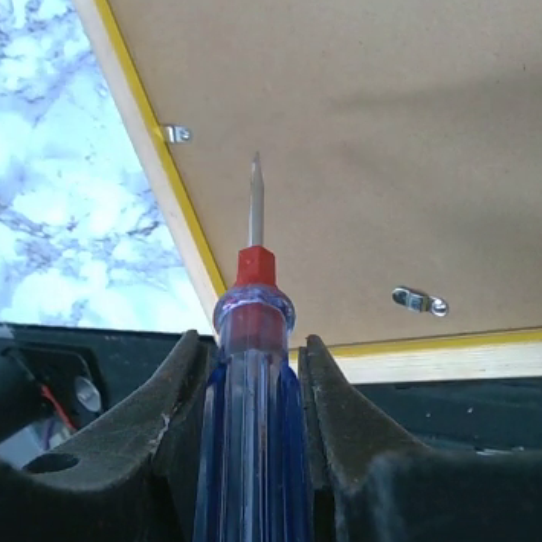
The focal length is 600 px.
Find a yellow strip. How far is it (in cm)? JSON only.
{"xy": [144, 109], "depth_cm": 29.4}
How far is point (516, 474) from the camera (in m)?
0.033
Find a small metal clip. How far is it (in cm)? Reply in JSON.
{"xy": [416, 300], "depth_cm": 24.9}
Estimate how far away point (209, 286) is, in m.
0.315
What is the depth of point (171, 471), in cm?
8.6
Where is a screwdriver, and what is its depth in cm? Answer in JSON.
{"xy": [252, 516], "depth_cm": 9.8}
